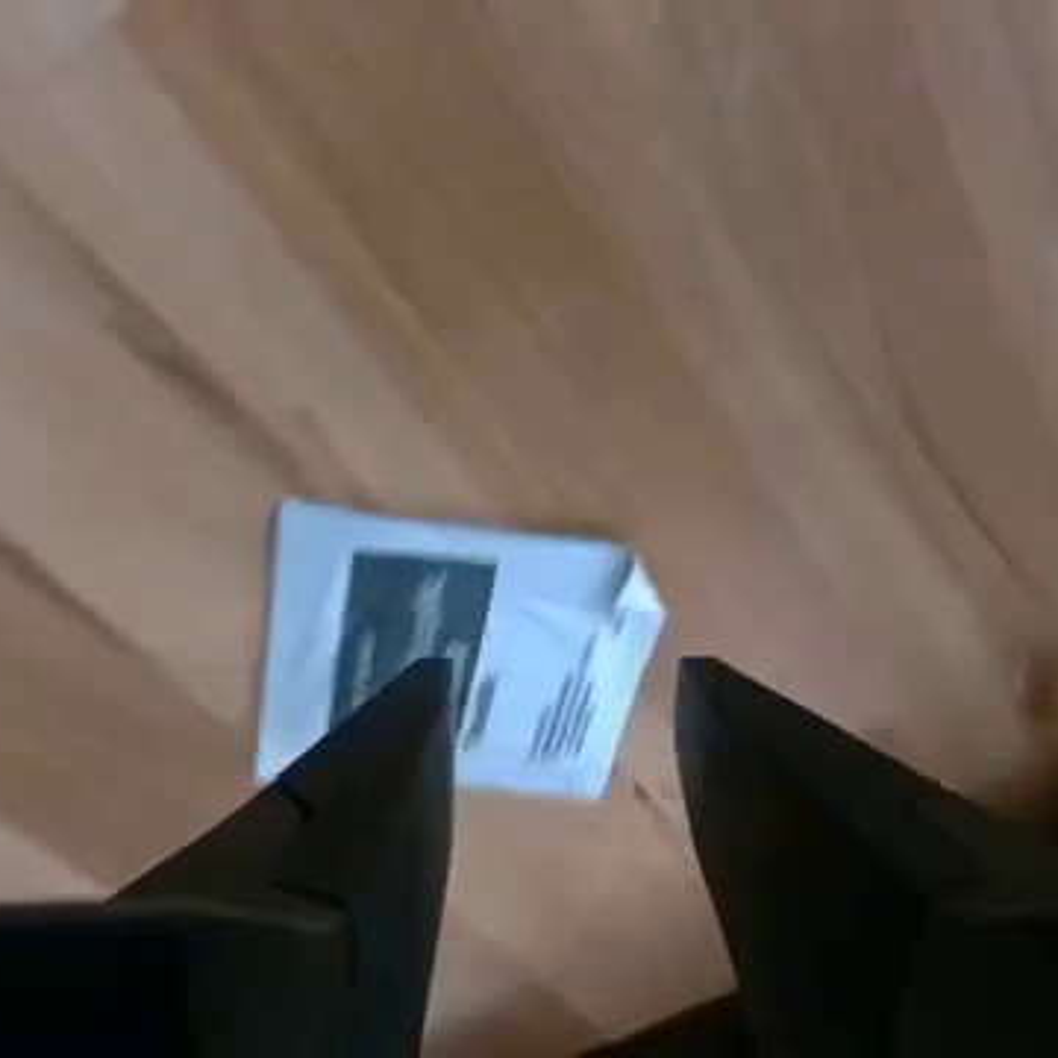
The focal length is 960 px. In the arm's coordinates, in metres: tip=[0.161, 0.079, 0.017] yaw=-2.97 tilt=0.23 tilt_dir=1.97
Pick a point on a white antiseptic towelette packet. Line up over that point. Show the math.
White antiseptic towelette packet: pixel (533, 606)
Going straight down, the gripper lands at: (550, 546)
Offset right in the picture ~ -0.002 m
Offset up in the picture ~ -0.011 m
Picture right, in the arm's axes = (cos(yaw), sin(yaw)) = (cos(-2.97), sin(-2.97)) = (-0.985, -0.171)
Picture up, in the arm's axes = (-sin(yaw), cos(yaw)) = (0.171, -0.985)
Move = offset right * picture right + offset up * picture up = -0.002 * (-0.985, -0.171) + (-0.011) * (0.171, -0.985) = (0.000, 0.011) m
Target = tip + move = (0.161, 0.079) + (0.000, 0.011) = (0.161, 0.090) m
Distance to move = sqrt(0.000**2 + 0.011**2) = 0.011 m
Lined up to begin with (within 0.02 m)? 0.011 < 0.02, so yes
